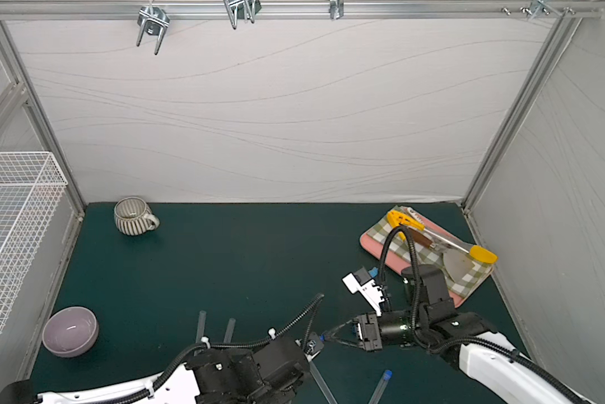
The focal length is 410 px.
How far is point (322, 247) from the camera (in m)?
1.18
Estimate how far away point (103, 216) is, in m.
1.21
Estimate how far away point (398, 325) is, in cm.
69.1
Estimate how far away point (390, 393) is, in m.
0.87
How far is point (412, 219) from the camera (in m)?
1.17
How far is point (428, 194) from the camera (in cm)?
125.9
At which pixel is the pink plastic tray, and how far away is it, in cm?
(440, 227), 116.8 cm
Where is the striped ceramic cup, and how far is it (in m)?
(134, 217), 1.105 m
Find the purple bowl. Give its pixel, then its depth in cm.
(72, 331), 93.8 cm
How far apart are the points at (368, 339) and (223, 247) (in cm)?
58.8
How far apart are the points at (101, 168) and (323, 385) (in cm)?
83.4
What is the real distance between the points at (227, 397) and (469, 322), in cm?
38.0
